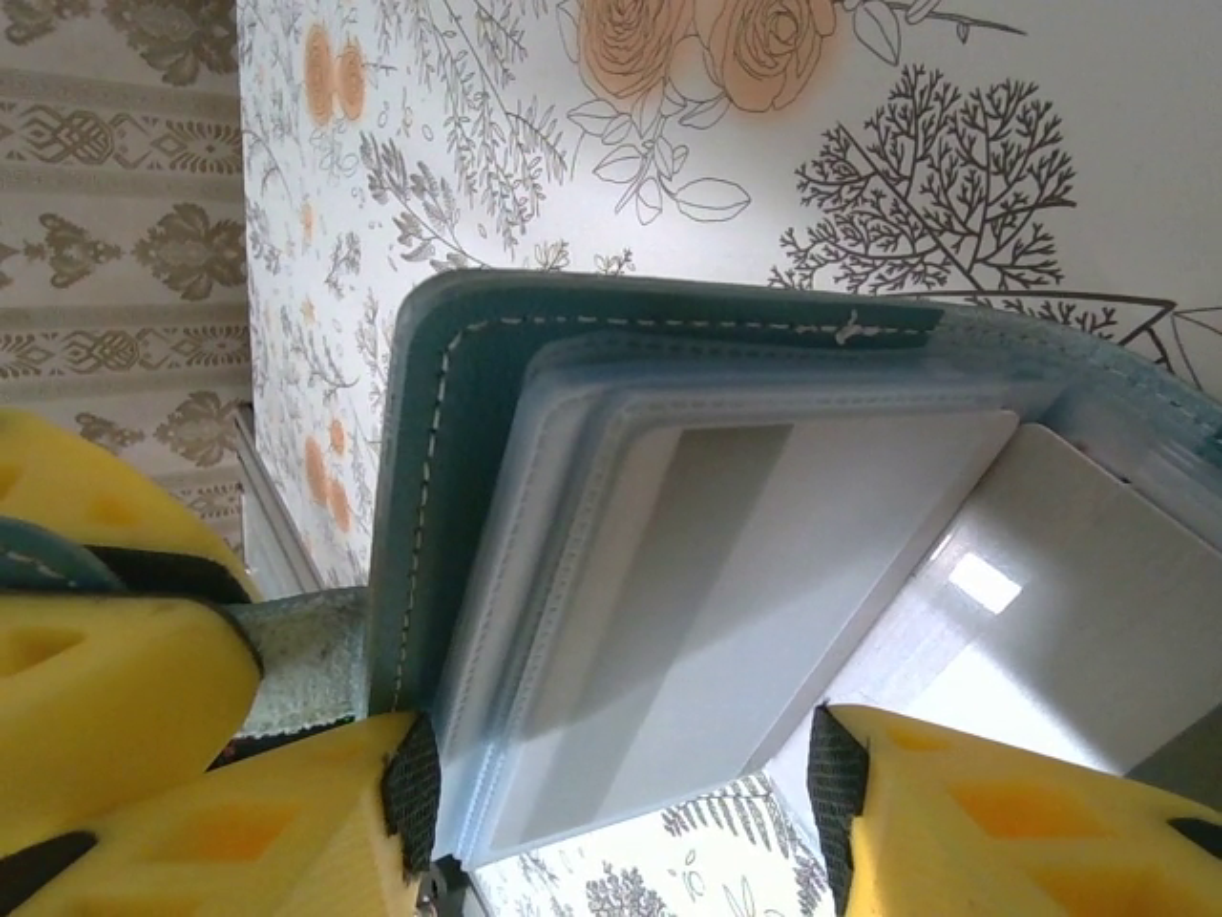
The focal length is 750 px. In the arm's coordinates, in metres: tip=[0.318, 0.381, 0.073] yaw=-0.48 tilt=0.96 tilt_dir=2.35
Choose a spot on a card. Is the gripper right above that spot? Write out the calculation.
Card: at (726, 574)
Spot straight below the gripper: (740, 693)
Offset right in the image ≈ 0.008 m
Offset up in the image ≈ 0.022 m
Image right, in the arm's axes = (cos(yaw), sin(yaw)) = (cos(-0.48), sin(-0.48)) = (0.887, -0.462)
Image up, in the arm's axes = (-sin(yaw), cos(yaw)) = (0.462, 0.887)
Move = offset right · image right + offset up · image up = 0.008 · (0.887, -0.462) + 0.022 · (0.462, 0.887) = (0.017, 0.016) m
Target = tip + move = (0.318, 0.381) + (0.017, 0.016) = (0.335, 0.397) m
Distance to move = √(0.017² + 0.016²) = 0.023 m
Lined up (within 0.02 m)? 0.023 ≥ 0.02, so no
